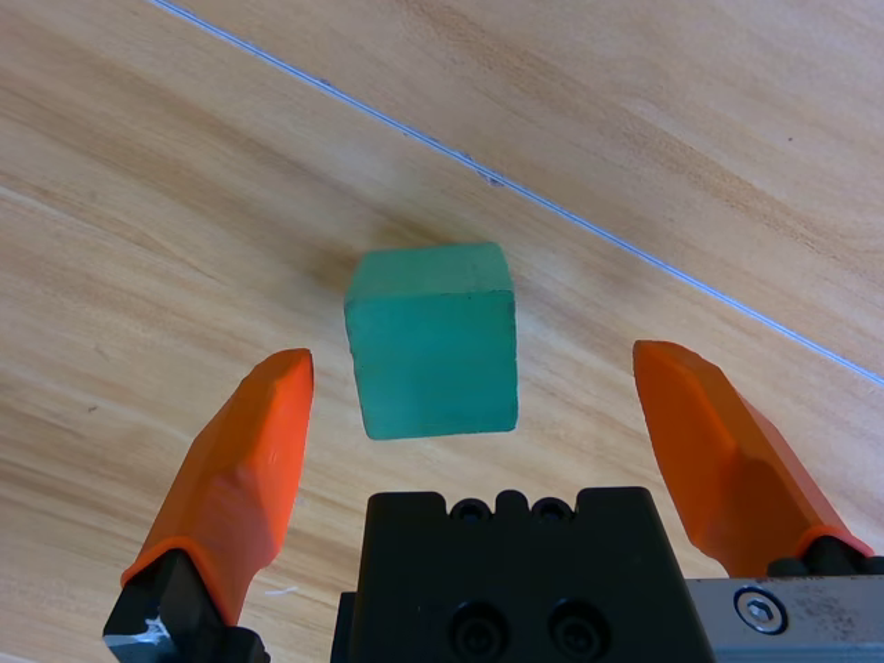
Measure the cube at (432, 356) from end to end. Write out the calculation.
Actual size ≈ 5.4 cm
Endpoints: (425, 247), (438, 435)
Size in the image = √((438 - 425)² + (435 - 247)²) = 188 px
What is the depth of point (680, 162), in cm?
15.2
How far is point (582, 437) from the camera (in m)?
0.193
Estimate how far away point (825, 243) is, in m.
0.162
